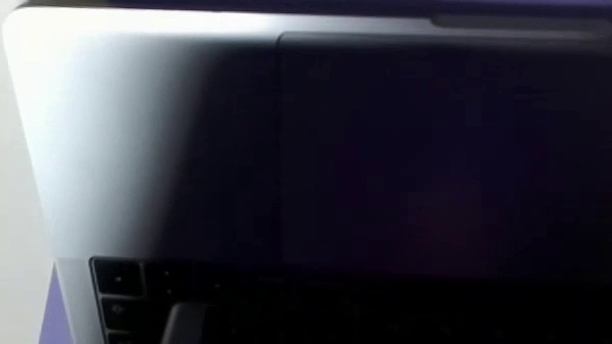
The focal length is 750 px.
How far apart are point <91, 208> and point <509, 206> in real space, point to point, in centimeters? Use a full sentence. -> A string stretched from point <91, 208> to point <509, 206> would measure 15 cm.
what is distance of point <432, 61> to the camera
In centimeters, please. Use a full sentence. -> The range from the camera to point <432, 61> is 23 cm.
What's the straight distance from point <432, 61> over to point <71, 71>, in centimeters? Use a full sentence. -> Taking depth into account, point <432, 61> and point <71, 71> are 11 cm apart.
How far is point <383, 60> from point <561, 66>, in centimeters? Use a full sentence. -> The actual distance between point <383, 60> and point <561, 66> is close to 5 cm.
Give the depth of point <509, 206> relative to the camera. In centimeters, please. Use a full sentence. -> In camera coordinates, point <509, 206> has a depth of 25 cm.
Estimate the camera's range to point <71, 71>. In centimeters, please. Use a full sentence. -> In this image, the depth of point <71, 71> is roughly 24 cm.
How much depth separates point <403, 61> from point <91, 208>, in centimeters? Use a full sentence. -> Relative to the camera, point <91, 208> is deeper than point <403, 61> by 4 cm.
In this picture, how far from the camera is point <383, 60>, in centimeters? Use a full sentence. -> From where the picture was taken, point <383, 60> is about 23 cm away.
